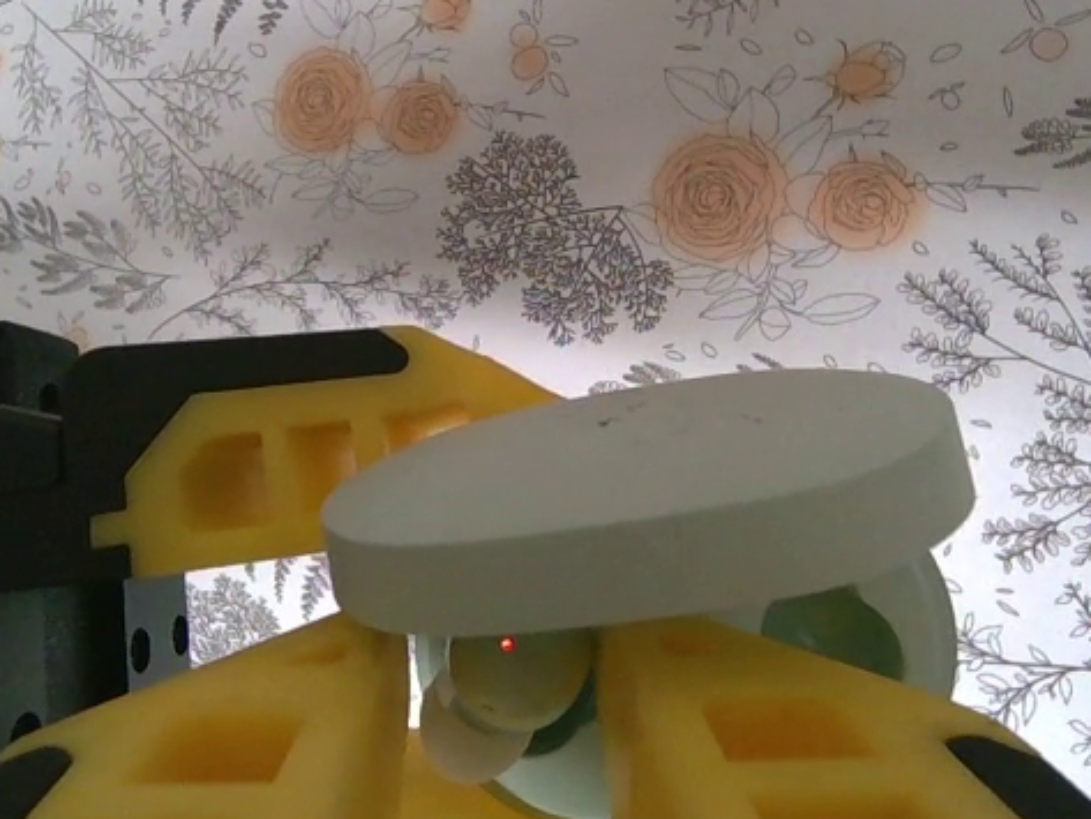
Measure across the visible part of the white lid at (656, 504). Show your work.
Actual span ≈ 5.7 cm
Endpoints: (331, 560), (966, 452)
Span in pixels = √((966 - 331)² + (560 - 452)²) = 644 px
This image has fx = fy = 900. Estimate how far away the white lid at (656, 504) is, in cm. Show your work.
Depth = focal length · actual span / span in pixels = 900 · 5.7 / 644 = 8.0 cm
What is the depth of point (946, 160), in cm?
25.4
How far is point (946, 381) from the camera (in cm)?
24.8
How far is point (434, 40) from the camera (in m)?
0.32
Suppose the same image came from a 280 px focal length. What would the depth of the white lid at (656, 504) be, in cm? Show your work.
Depth = focal length · actual span / span in pixels = 280 · 5.7 / 644 = 2.5 cm
